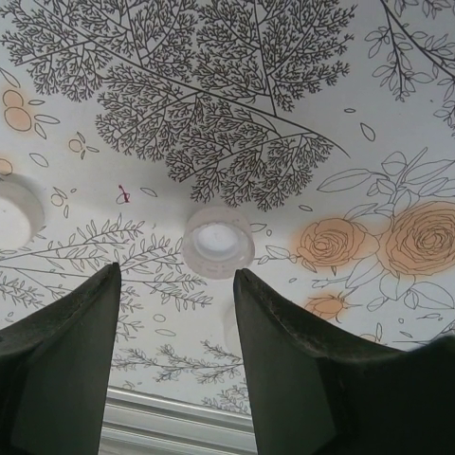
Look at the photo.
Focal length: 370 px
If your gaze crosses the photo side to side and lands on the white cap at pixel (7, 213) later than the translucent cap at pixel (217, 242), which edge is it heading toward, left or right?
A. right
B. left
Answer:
B
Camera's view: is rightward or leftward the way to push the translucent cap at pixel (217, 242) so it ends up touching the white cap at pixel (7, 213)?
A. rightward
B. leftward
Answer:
B
